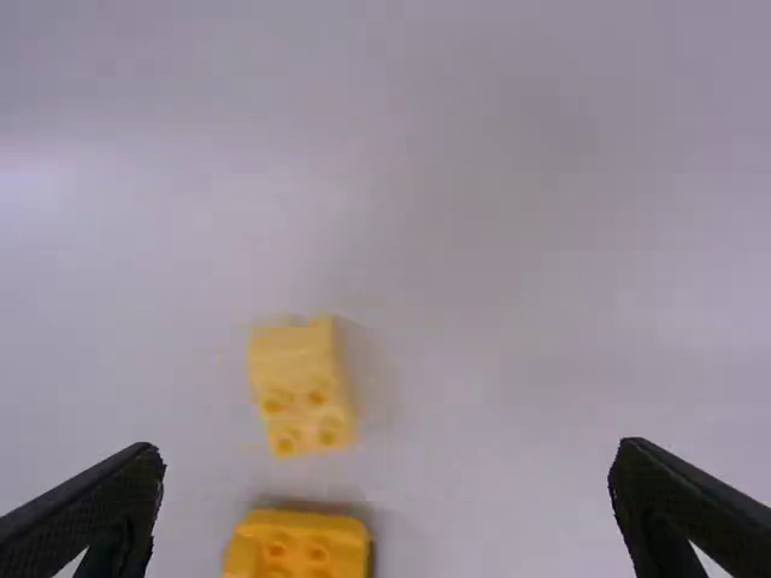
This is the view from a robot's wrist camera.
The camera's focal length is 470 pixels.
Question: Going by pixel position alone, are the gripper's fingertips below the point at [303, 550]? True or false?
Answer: False.

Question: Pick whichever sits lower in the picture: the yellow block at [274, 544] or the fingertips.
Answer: The yellow block at [274, 544] is lower in the picture.

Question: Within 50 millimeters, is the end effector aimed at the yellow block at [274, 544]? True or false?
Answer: False.

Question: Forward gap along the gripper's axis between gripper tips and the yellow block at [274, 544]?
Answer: The yellow block at [274, 544]: 4.6 centimeters.

